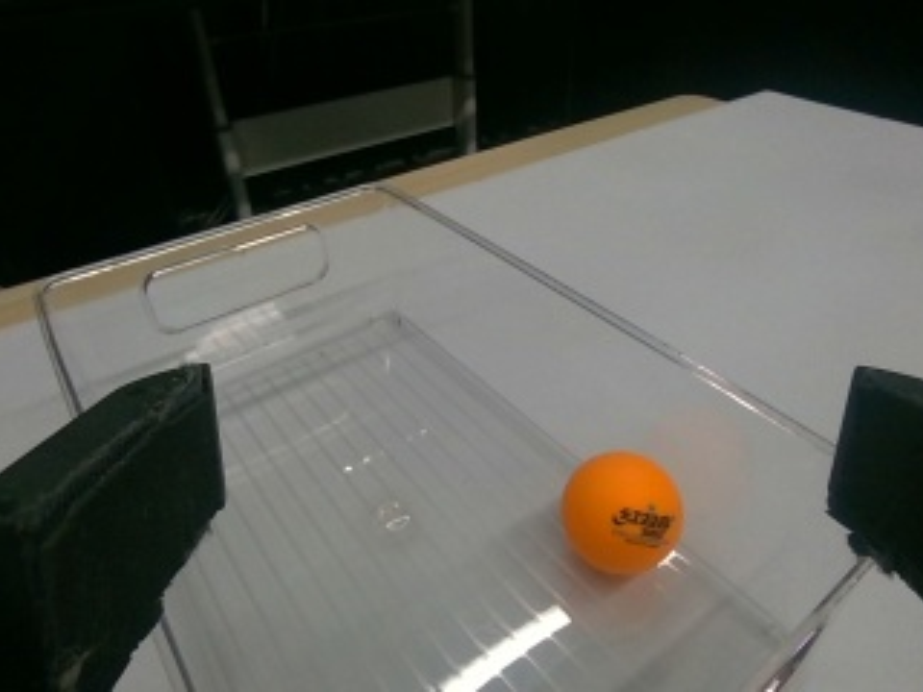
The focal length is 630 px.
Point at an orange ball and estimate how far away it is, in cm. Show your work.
Location: (621, 508)
Edge pixels: (623, 451), (623, 572)
Size in the image = 572 - 451 = 121 px
Real size ~ 3.9 cm
Distance from the camera = focal length * real size / size in the image = 630 * 3.9 / 121 = 20.3 cm
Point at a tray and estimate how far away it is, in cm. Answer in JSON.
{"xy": [431, 376], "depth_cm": 31.4}
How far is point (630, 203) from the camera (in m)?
0.47
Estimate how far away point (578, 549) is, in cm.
20.9
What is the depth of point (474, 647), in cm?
20.4
